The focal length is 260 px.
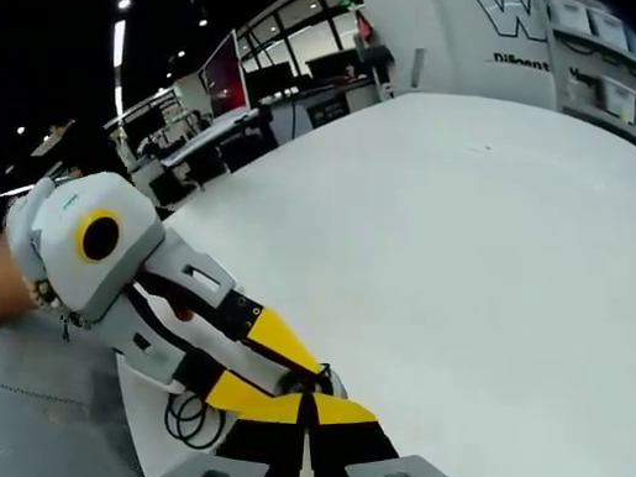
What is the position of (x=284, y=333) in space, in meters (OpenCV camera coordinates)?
(-0.018, 0.050, 0.132)

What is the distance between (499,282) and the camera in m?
0.162

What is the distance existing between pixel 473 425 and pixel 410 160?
0.346 meters

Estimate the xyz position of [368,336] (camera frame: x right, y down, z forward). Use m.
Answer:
(0.035, 0.066, 0.166)

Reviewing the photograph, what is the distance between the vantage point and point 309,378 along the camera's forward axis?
13.0 cm

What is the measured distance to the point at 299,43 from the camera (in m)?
2.682

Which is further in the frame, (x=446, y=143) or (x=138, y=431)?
(x=446, y=143)

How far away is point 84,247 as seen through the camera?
81 mm

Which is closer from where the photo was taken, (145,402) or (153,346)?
(153,346)

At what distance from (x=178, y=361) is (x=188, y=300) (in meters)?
0.038

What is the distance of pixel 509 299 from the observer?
148 mm

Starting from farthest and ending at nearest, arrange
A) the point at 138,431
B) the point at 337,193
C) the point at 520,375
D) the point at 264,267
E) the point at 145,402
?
1. the point at 337,193
2. the point at 264,267
3. the point at 145,402
4. the point at 138,431
5. the point at 520,375

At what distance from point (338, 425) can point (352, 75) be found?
247.7cm

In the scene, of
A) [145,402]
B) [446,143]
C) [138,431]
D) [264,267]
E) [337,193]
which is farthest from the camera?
[446,143]

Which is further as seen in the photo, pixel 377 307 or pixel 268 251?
pixel 268 251

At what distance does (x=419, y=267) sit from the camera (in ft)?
0.657

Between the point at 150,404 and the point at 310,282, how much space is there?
0.185m

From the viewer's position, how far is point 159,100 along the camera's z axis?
3.221 m

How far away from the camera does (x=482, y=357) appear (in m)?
0.126

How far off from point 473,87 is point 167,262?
1.792 meters

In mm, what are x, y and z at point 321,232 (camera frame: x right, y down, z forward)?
(4, -6, 276)

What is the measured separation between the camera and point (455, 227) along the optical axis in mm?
223

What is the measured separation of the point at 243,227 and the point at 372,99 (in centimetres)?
202.2
